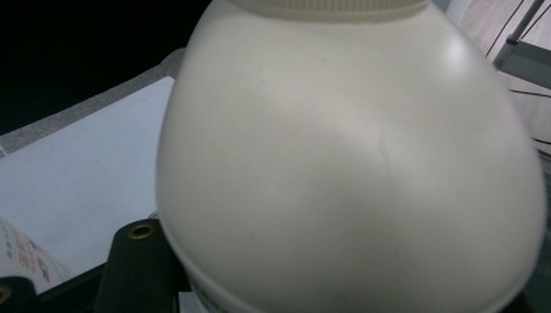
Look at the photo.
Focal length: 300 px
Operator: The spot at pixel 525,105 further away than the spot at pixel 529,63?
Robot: Yes
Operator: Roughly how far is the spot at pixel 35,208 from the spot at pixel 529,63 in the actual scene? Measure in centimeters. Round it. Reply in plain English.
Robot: The estimated distance from the spot at pixel 529,63 to the spot at pixel 35,208 is 166cm.
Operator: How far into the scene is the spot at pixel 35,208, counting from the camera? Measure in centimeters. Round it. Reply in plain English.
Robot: Judging by eye, the spot at pixel 35,208 is 34cm from the camera.
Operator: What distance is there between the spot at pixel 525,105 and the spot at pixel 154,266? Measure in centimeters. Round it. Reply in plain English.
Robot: A string stretched from the spot at pixel 525,105 to the spot at pixel 154,266 would measure 208cm.
